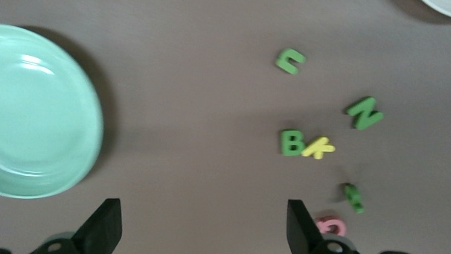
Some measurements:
Is the green plate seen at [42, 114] less than 13cm from where the fingers end? (Y/N) N
